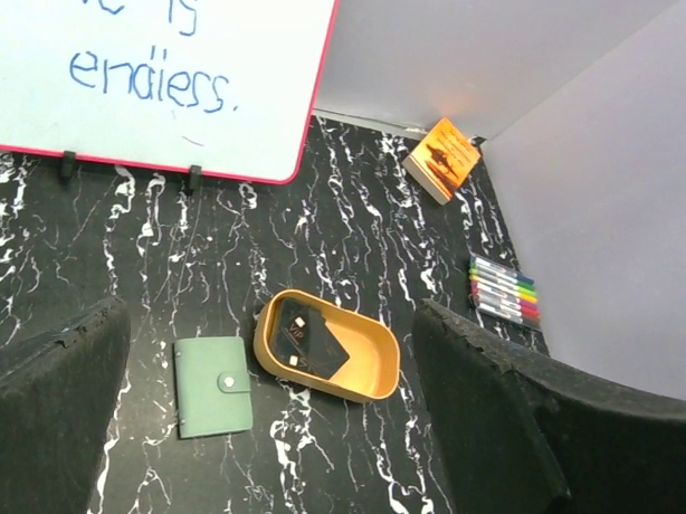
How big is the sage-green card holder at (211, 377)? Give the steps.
Real size ≈ 10.3 cm
Edges: (209, 338), (216, 434)
Size in the image = sqrt((216 - 209)^2 + (434 - 338)^2) = 96 px
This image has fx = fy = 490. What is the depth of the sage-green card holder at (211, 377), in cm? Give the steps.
Distance from the camera = focal length * real size / size in the image = 490 * 10.3 / 96 = 52.6 cm
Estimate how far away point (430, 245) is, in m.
0.81
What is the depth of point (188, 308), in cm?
57.4
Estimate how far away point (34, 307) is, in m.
0.50
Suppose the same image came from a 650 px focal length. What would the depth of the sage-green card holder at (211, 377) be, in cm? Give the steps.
Distance from the camera = focal length * real size / size in the image = 650 * 10.3 / 96 = 69.7 cm
